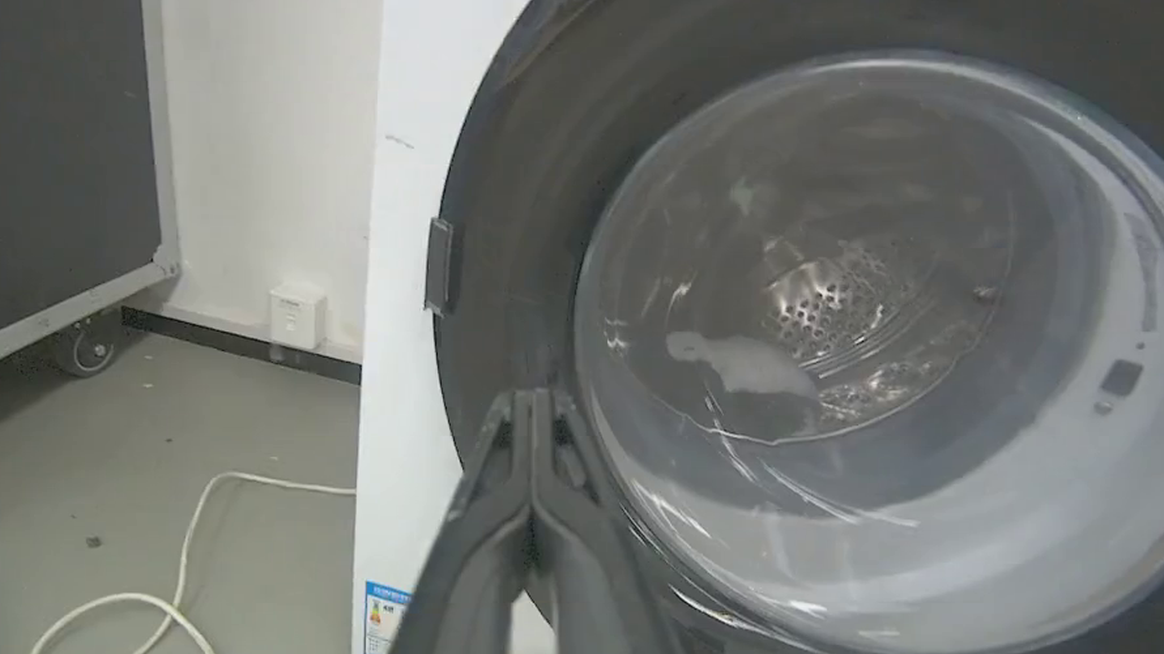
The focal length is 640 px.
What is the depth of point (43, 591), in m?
0.693
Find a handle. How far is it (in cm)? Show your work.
Location: (439, 264)
Edges: (436, 313), (442, 220)
Span in the image = sqrt((442 - 436)^2 + (313 - 220)^2) = 93 px
Actual span: about 6.0 cm
Distance = focal length * actual span / span in the image = 640 * 6.0 / 93 = 41.3 cm
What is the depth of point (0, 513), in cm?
78.2
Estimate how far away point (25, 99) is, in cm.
77.0
